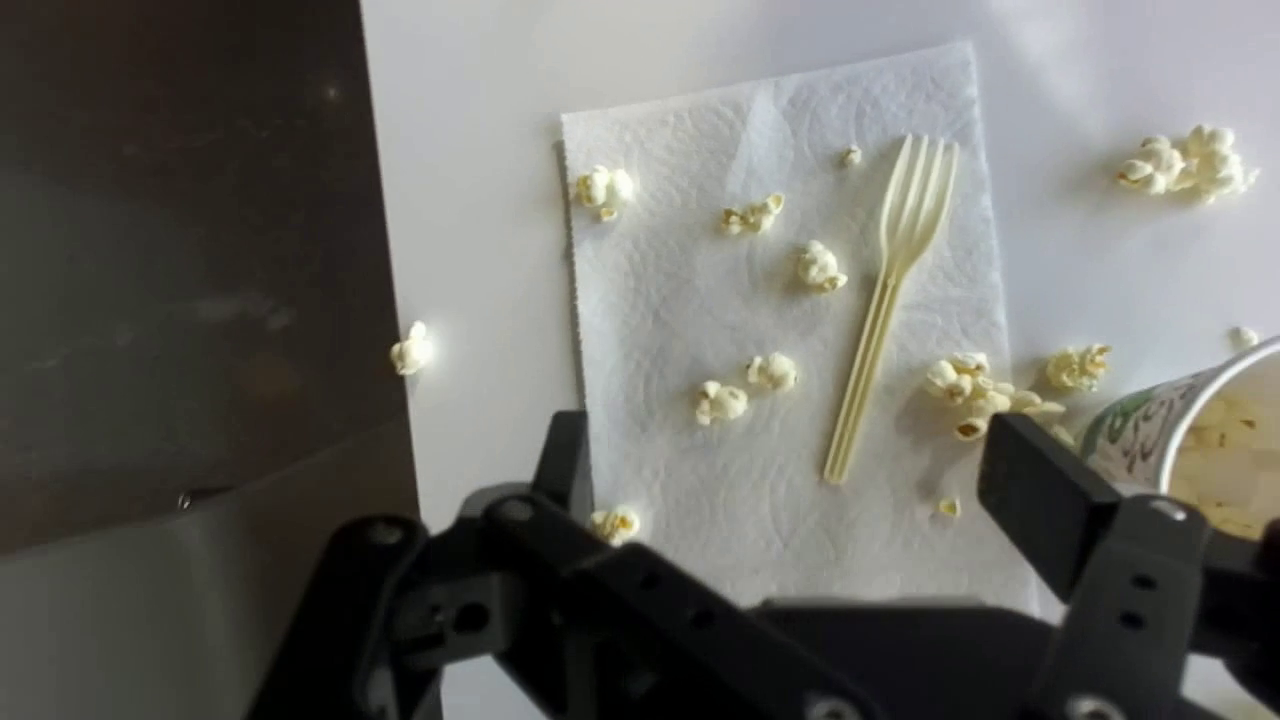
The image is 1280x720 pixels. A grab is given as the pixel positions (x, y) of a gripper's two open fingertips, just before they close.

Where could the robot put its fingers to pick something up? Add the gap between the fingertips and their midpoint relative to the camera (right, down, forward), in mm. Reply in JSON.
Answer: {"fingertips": [[1125, 213], [1180, 121]], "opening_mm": 39, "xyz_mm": [196, -75, 284]}

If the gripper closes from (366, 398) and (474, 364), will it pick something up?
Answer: No

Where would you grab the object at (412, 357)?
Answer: [[380, 364], [445, 337]]

